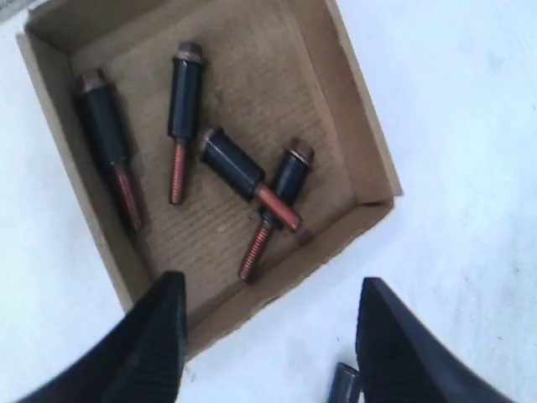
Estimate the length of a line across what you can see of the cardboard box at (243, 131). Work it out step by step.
Real size ≈ 15.9 cm
Edge pixels: (77, 194), (365, 86)
Apparent size = √((365 − 77)² + (194 − 86)²) = 308 px
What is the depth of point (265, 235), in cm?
25.4
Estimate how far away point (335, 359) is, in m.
0.26
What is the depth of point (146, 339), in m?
0.09
